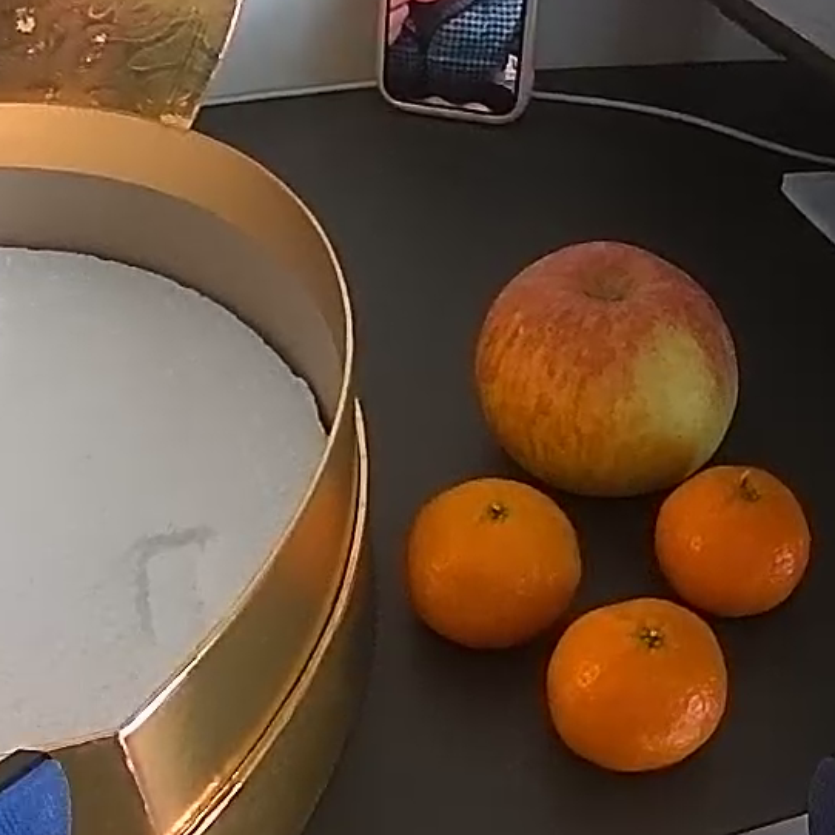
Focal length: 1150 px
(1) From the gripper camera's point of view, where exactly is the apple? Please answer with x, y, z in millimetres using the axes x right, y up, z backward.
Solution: 42, 31, -328
